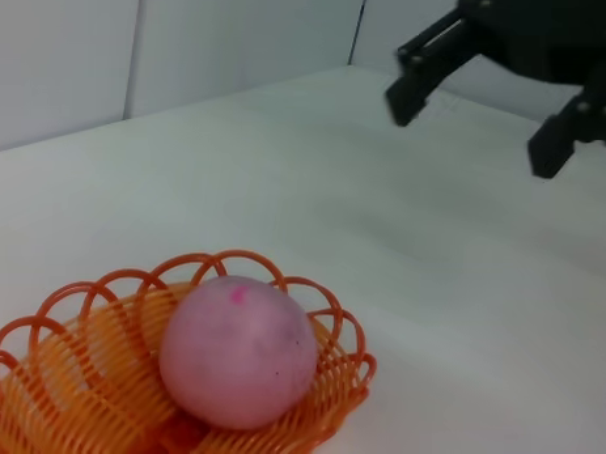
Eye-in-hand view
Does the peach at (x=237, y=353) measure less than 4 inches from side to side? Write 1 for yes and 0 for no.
1
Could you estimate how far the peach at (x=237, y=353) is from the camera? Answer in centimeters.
30.4 centimeters
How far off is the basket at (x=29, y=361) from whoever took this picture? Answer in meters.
0.301 meters
